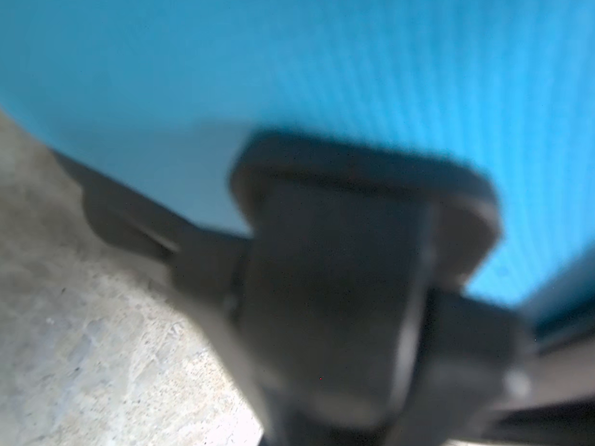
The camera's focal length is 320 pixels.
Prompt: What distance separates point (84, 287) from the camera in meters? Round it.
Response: about 0.11 metres

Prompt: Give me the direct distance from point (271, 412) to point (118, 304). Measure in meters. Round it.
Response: about 0.09 metres

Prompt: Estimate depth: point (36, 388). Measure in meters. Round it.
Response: about 0.10 metres

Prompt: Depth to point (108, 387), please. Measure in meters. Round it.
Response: about 0.12 metres

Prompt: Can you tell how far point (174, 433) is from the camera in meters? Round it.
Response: about 0.15 metres

